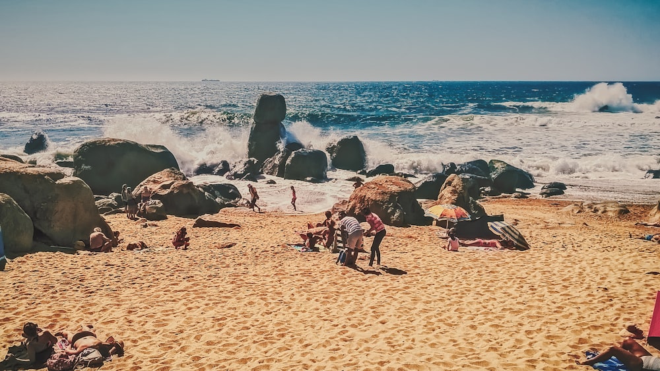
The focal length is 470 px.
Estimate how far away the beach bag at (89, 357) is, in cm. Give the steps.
Endpoints: (76, 359), (103, 359)
True size ≈ 36.0 cm
Size in the image = 103 − 76 = 27 px
Distance from the camera = focal length × true size ÷ size in the image = 470 × 36.0 ÷ 27 = 626.7 cm
